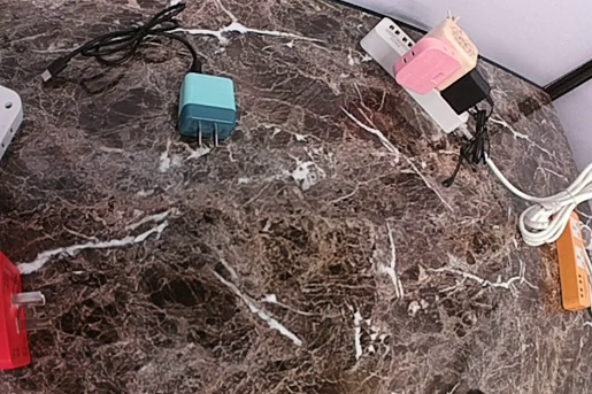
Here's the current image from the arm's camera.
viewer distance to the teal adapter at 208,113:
28 cm.
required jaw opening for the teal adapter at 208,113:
4 cm.
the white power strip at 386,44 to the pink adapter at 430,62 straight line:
7 cm.
